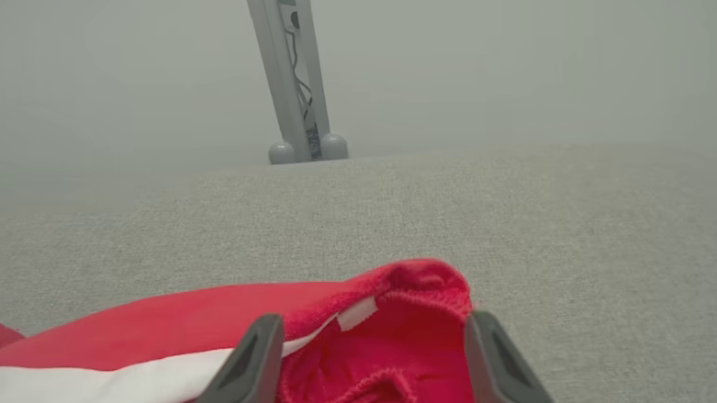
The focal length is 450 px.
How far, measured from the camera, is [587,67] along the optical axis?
636 mm

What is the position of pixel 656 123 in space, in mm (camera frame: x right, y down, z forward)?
(436, -114, 678)

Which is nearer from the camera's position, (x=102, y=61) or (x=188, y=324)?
(x=188, y=324)

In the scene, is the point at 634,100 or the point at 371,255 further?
the point at 634,100

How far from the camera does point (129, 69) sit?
24.86 inches

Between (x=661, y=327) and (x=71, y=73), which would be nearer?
(x=661, y=327)

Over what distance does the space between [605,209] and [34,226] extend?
0.410 metres

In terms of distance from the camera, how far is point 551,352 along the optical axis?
0.677ft

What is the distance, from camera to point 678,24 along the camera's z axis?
0.602 m

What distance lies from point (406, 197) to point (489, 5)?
0.376m

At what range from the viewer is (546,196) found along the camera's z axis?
0.318 m

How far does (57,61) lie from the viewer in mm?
623

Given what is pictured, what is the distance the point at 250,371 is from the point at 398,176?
11.16 inches

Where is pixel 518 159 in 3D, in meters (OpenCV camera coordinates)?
(0.127, -0.033, 0.370)

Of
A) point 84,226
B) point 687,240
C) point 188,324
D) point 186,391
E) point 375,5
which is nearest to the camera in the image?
point 186,391

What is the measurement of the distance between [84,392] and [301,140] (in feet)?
1.921

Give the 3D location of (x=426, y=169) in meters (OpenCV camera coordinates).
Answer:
(0.053, -0.024, 0.366)

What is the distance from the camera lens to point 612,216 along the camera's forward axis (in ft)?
0.966

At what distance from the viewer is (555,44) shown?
0.620m

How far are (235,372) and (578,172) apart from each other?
1.077 feet

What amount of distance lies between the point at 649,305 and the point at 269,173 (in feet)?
0.923

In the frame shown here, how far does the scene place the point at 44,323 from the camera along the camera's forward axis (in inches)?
9.76

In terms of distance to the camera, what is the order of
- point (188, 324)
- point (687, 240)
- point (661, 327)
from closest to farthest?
point (188, 324)
point (661, 327)
point (687, 240)
